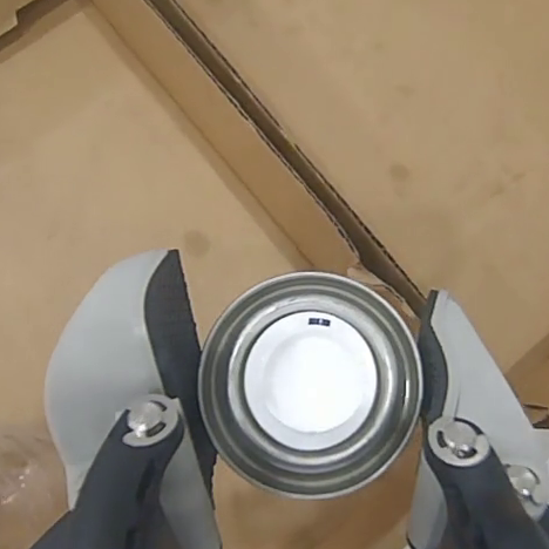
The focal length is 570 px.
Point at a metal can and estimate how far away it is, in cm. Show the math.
Pixel: (309, 385)
Opposite edges: (310, 272), (310, 496)
Size in the image = 496 − 272 = 224 px
Real size ≈ 4.5 cm
Distance from the camera = focal length × real size / size in the image = 570 × 4.5 / 224 = 11.5 cm
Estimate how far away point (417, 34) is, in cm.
28.0
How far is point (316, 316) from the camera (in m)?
0.116
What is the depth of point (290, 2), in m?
0.284
